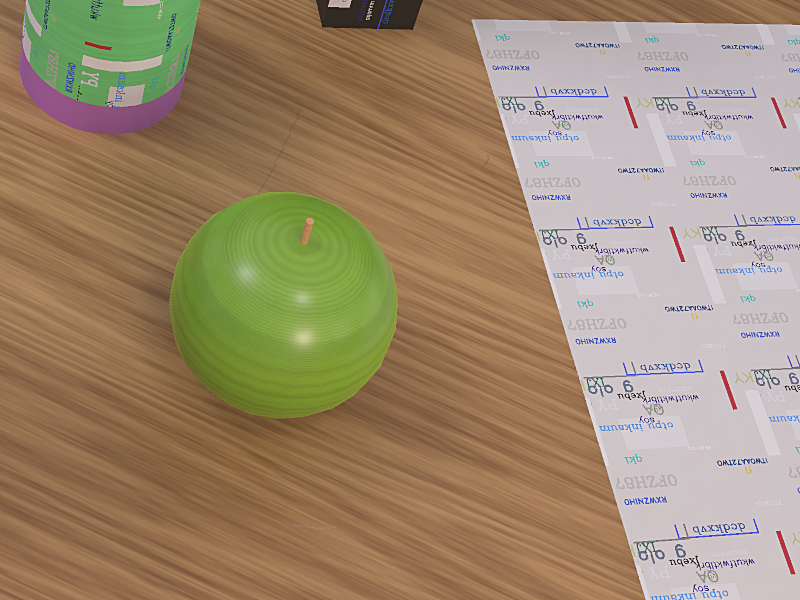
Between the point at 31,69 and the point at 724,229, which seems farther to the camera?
the point at 724,229

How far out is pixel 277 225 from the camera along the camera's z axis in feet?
1.913

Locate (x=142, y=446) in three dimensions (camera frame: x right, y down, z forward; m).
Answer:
(-0.083, 0.047, 0.603)

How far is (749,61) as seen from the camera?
2.556ft

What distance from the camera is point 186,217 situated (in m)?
0.662

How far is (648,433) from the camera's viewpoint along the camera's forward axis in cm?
65.3

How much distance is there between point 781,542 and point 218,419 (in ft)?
0.642

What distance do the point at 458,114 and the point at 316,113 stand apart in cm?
5.7

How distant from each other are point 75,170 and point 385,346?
142 millimetres

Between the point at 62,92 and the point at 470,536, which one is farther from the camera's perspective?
the point at 62,92

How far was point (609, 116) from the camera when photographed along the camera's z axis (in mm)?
741

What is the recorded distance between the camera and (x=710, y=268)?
70.5 cm

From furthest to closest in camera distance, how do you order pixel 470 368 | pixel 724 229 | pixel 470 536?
pixel 724 229 → pixel 470 368 → pixel 470 536

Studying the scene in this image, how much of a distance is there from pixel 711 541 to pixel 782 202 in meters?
0.164

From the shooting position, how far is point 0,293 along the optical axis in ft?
2.052

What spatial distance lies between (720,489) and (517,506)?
7.5 cm

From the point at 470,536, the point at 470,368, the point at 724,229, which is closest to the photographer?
the point at 470,536

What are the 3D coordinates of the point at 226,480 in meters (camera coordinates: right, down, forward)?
(-0.056, 0.058, 0.603)

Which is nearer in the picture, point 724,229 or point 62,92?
point 62,92

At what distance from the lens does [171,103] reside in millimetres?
686

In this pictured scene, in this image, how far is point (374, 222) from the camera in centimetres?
68.1

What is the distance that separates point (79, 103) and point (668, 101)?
239 millimetres

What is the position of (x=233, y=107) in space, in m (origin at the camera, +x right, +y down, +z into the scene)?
(-0.062, -0.072, 0.698)
